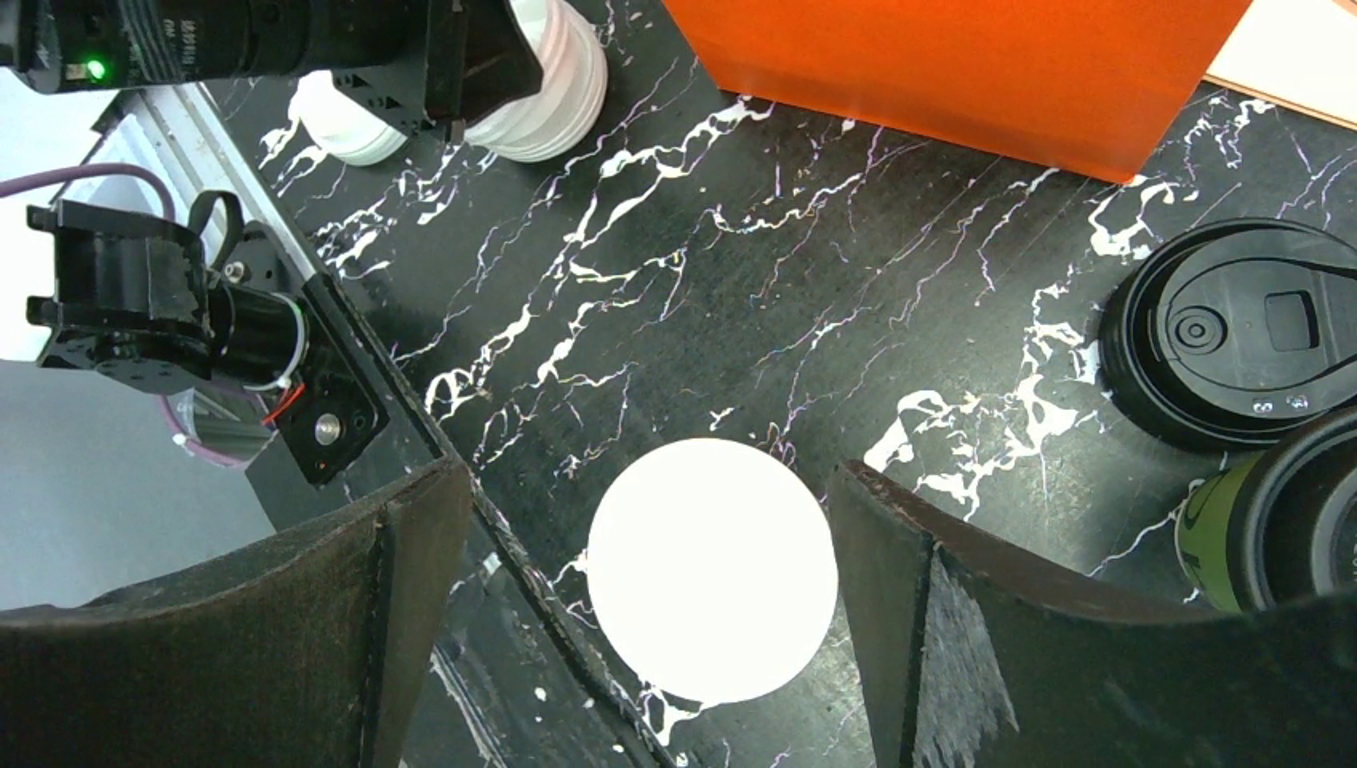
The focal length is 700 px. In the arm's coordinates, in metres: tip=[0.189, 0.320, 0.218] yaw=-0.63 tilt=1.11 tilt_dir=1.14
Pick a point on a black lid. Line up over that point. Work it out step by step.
Black lid: pixel (1228, 335)
Where the gripper would land: (753, 492)
Offset right in the image ≈ 0.163 m
Offset up in the image ≈ 0.057 m
Image right, in the arm's axes = (cos(yaw), sin(yaw)) = (cos(-0.63), sin(-0.63)) = (0.808, -0.589)
Image up, in the arm's axes = (-sin(yaw), cos(yaw)) = (0.589, 0.808)
Move = offset right × image right + offset up × image up = 0.163 × (0.808, -0.589) + 0.057 × (0.589, 0.808) = (0.165, -0.050) m
New position = tip + move = (0.189, 0.320) + (0.165, -0.050) = (0.354, 0.270) m
Length of the move = √(0.165² + (-0.050)²) = 0.172 m
Lined up to begin with (within 0.02 m)? 0.172 ≥ 0.02, so no
